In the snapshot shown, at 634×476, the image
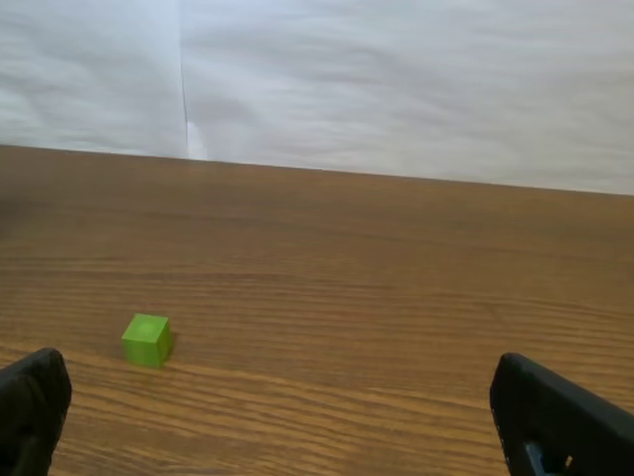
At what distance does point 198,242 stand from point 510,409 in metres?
0.399

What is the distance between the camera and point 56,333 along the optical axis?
1.072ft

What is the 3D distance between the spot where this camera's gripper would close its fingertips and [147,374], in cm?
24.1

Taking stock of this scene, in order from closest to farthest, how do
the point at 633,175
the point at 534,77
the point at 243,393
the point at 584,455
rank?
the point at 584,455 < the point at 243,393 < the point at 534,77 < the point at 633,175

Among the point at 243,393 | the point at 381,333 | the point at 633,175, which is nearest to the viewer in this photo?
the point at 243,393

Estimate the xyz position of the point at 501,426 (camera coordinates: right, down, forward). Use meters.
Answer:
(0.040, 0.042, 0.099)

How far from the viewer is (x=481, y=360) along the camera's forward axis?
13.44 inches

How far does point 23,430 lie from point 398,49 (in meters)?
0.571

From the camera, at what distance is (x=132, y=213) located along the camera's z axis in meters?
0.498

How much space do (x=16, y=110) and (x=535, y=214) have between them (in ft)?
2.469

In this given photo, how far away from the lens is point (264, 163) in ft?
2.117

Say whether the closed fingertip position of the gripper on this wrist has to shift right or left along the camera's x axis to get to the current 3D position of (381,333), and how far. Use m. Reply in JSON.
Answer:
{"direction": "right", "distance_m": 0.060}

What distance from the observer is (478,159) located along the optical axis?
62.0cm

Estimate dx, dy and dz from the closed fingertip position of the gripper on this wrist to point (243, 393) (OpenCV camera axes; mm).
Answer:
(-42, 76, 196)

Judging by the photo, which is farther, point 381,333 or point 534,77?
point 534,77

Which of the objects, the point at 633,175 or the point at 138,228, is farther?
the point at 633,175

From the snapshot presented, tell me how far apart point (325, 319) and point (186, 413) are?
137mm

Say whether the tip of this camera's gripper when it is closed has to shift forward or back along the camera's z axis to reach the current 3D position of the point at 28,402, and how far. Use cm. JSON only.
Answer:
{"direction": "back", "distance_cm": 2.0}

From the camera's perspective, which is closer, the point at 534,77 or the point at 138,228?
the point at 138,228

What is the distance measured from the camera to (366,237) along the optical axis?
48.5cm

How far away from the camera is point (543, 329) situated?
377mm

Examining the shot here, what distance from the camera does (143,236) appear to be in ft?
1.501

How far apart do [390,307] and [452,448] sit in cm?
13.3

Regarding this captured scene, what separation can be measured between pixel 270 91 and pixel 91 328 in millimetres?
393

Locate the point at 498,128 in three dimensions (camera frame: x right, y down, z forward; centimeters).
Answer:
(23.9, -14.4, 59.6)

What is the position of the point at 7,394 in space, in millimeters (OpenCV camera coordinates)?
(-57, 29, 73)

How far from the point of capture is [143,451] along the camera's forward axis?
25.1cm
